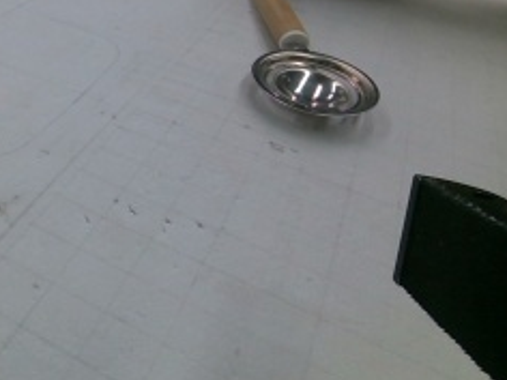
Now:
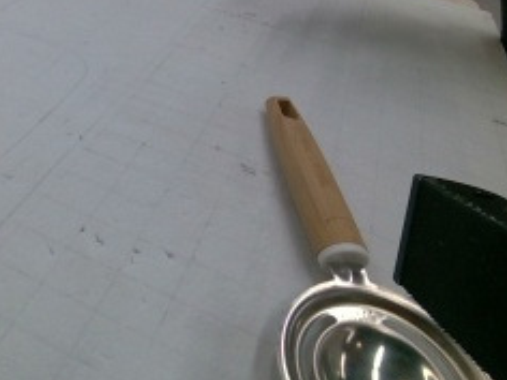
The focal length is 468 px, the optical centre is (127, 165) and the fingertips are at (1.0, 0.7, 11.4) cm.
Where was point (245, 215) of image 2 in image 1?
[274, 190]
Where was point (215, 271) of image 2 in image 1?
[244, 240]
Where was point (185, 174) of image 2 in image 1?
[215, 151]
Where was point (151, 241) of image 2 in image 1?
[182, 212]
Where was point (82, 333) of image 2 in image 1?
[117, 294]
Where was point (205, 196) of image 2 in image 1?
[234, 171]
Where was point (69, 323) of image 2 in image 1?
[105, 284]
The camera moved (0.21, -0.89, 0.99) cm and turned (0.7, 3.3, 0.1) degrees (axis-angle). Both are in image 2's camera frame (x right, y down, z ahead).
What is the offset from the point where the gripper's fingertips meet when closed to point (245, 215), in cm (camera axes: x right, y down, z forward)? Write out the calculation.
Match in image 1: (274, 190)
Lens distortion: small
Without the rotation = (274, 190) rotated by (-0.7, -3.3, -0.1) degrees = (245, 195)
Parallax in y = 195 - 215 = -20 px
Pixels from centre = 195 - 165 = 30 px
Depth = (focal length * move down - pixels from centre * move ahead) / parallax = (468 * (-0.89) - 30 * 0.99) / (-20) = (-416.52 - 29.7) / (-20) = -446.22 / (-20) = 22.3 cm
Right of the camera = (x - centre x) * depth / focal length = (245 - 127) * 22.3 / 468 = 5.6 cm
Down from the camera = (y - centre y) * depth / focal length = (215 - 165) * 22.3 / 468 = 2.4 cm
From the fingertips = (right, down, depth) - fingertips = (5.6, 2.4, 22.3) - (1.0, 0.7, 11.4) = (4.6, 1.7, 10.9) cm
Would the fingertips close on that exact spot? no
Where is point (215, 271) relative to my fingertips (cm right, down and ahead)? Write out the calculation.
Match in image 1: (244, 240)
Lens distortion: small
Without the rotation = (244, 240) rotated by (-0.7, -3.3, -0.1) degrees = (216, 245)
Parallax in y = 245 - 271 = -26 px
Pixels from centre = 245 - 165 = 80 px
Depth = (focal length * move down - pixels from centre * move ahead) / parallax = (468 * (-0.89) - 80 * 0.99) / (-26) = (-416.52 - 79.2) / (-26) = -495.72 / (-26) = 19.1 cm
Right of the camera = (x - centre x) * depth / focal length = (215 - 127) * 19.1 / 468 = 3.6 cm
Down from the camera = (y - centre y) * depth / focal length = (271 - 165) * 19.1 / 468 = 4.3 cm
From the fingertips = (right, down, depth) - fingertips = (3.6, 4.3, 19.1) - (1.0, 0.7, 11.4) = (2.6, 3.6, 7.7) cm
Would the fingertips close on that exact spot? no
